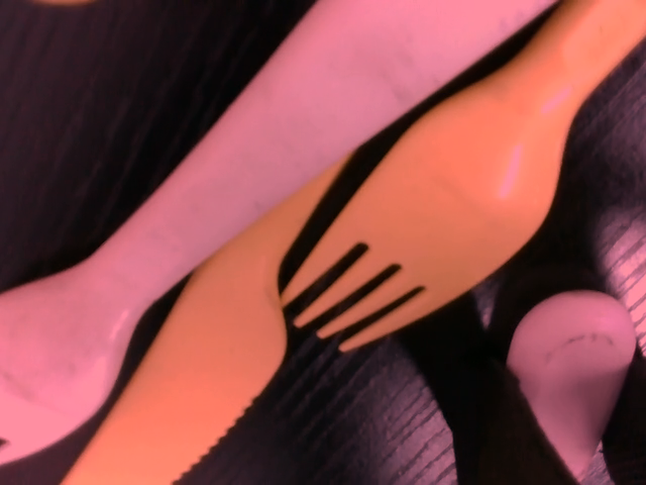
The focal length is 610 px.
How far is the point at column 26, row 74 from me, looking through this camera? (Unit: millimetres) 73 millimeters
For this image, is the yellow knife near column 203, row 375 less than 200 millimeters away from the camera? yes
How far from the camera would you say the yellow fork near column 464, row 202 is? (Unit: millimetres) 72 millimeters
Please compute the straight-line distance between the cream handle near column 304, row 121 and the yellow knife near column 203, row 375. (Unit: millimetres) 40 millimeters
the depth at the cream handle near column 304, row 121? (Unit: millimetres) 65 millimeters
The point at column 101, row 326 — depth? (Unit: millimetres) 76 millimeters
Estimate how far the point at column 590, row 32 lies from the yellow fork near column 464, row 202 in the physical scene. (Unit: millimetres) 22 millimeters
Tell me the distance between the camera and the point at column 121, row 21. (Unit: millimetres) 70 millimeters
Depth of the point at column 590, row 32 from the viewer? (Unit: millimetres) 65 millimeters
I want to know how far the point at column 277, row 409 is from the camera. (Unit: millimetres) 88 millimeters
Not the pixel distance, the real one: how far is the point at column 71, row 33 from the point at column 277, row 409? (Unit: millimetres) 56 millimeters
